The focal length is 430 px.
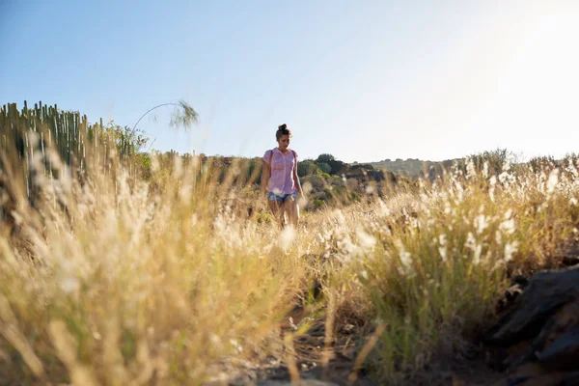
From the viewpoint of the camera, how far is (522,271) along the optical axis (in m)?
2.93

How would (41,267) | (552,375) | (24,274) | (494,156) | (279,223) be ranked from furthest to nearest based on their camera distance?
1. (494,156)
2. (279,223)
3. (41,267)
4. (24,274)
5. (552,375)

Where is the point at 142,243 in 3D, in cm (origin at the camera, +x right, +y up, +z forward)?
(-80, -28, 234)

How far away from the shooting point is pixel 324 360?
8.87 feet

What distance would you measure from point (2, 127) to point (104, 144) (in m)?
1.38

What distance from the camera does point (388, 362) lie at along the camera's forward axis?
7.73ft

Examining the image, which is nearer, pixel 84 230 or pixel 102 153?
pixel 84 230

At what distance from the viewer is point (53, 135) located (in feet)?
21.8

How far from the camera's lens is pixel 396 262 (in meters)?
2.94

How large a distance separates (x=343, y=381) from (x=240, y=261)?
108 cm

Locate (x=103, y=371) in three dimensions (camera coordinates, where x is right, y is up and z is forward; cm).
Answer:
(-67, -65, 155)

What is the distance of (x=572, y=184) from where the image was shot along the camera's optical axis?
4.25 meters

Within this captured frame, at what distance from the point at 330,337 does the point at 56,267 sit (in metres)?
1.90

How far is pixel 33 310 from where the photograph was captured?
1.93 meters

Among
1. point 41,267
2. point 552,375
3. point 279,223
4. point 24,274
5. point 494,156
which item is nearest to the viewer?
point 552,375

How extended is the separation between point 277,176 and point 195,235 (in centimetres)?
328

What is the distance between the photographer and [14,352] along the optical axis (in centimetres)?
198

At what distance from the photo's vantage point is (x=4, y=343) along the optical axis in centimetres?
197

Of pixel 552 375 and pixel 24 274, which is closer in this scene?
pixel 552 375

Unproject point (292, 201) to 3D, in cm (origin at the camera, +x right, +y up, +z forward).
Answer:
(5, -12, 625)

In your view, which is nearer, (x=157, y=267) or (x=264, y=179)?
(x=157, y=267)

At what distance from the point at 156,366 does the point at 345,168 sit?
2446 cm

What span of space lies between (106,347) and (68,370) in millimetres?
465
